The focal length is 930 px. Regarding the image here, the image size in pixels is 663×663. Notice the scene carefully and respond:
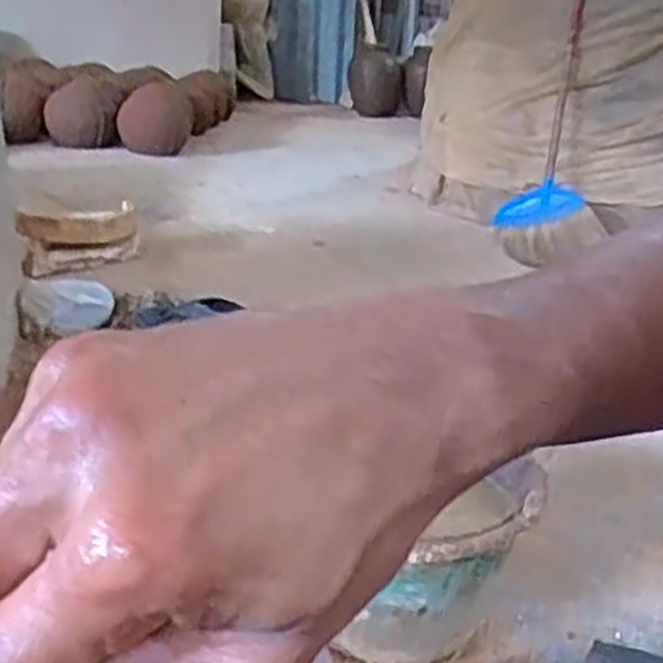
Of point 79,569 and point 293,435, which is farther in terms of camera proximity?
point 293,435

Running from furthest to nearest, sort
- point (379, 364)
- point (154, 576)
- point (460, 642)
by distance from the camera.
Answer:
point (460, 642)
point (379, 364)
point (154, 576)

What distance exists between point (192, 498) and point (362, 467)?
0.142 ft

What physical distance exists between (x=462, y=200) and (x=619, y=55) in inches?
21.14

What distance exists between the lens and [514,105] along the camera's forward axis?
218.6 cm

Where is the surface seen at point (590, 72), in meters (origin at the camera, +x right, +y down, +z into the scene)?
(0.583, -0.580, 2.091)

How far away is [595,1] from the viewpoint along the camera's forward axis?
2.138 metres

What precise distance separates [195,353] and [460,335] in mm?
69

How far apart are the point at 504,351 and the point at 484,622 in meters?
0.689

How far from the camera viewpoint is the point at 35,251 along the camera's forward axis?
1.779 m

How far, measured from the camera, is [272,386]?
20.8 cm

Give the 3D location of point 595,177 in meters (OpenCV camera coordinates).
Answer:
(0.613, -0.356, 2.143)

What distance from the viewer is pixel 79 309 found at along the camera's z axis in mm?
1517

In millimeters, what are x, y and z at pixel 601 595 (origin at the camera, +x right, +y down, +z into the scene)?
(278, 272, 924)

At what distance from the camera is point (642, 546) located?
99.9 cm

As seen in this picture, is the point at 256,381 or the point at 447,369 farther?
the point at 447,369

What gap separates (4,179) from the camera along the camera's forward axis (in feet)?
4.928

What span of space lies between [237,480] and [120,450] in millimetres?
24

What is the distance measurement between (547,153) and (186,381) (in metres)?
2.135

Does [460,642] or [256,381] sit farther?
[460,642]

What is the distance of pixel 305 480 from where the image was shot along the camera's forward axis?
0.200 metres

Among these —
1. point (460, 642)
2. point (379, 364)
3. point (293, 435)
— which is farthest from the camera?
point (460, 642)

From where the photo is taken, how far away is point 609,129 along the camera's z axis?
2080 mm
